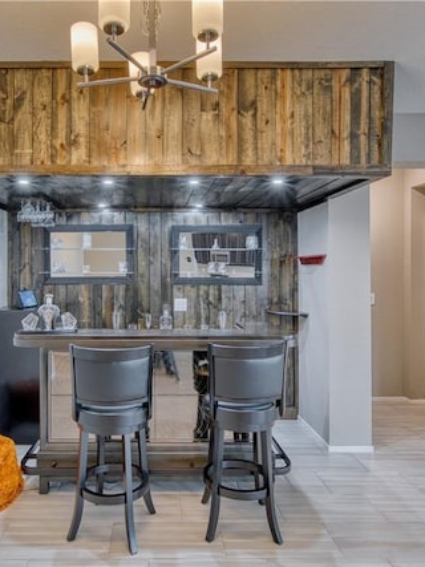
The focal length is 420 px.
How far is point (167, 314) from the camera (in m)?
3.939
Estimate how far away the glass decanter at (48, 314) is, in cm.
315.2
